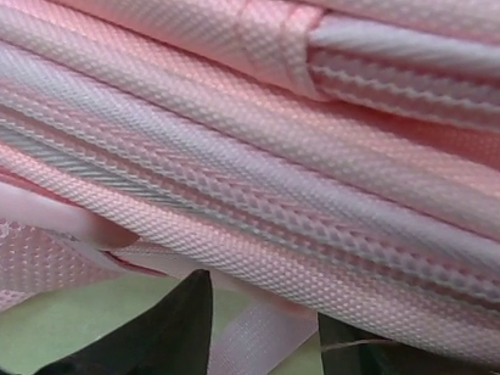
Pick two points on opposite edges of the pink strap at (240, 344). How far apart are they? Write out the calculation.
Real span ≈ 2.7 cm
Edges: (226, 327), (266, 374)
Apparent span = √((266 - 226)² + (374 - 327)²) = 62 px
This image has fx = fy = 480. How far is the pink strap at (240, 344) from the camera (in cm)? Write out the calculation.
Depth = focal length × real span / apparent span = 480 × 2.7 / 62 = 20.9 cm
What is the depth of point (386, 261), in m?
0.068
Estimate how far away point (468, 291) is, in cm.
6.6
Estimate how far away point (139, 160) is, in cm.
7.2
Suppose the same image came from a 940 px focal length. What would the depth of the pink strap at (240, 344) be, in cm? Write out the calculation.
Depth = focal length × real span / apparent span = 940 × 2.7 / 62 = 40.9 cm
